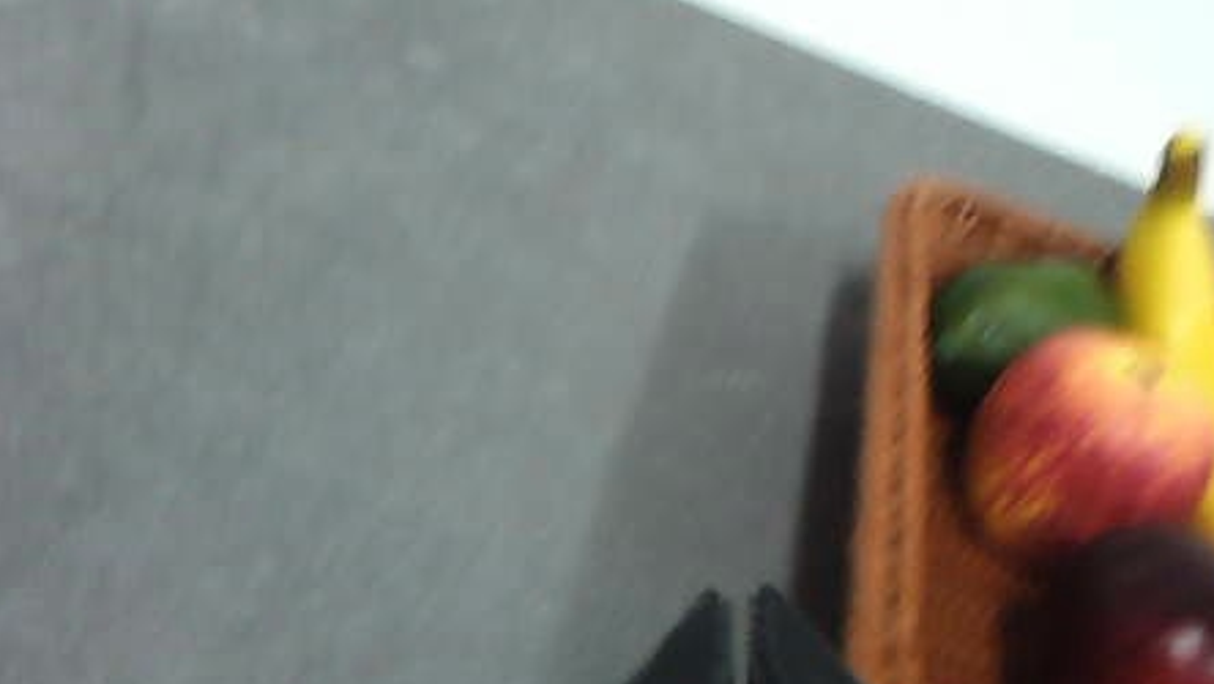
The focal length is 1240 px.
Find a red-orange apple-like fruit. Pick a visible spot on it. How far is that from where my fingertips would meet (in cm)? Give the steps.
Where the fingertips would meet: pixel (752, 625), depth ≈ 12.3 cm
Red-orange apple-like fruit: pixel (1089, 441), depth ≈ 35.4 cm
Ahead = object depth - fingertip depth = 35.4 - 12.3 = 23.1 cm
Right of the fingertips ≈ 9.8 cm
Down from the fingertips ≈ 0.3 cm
Straight-line distance = sqrt(ahead^2 + right^2 + down^2) = sqrt(23.1^2 + 9.8^2 + 0.3^2) = 25.1 cm
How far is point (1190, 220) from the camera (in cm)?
44.2
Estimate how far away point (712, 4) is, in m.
0.732
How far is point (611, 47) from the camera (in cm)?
63.8
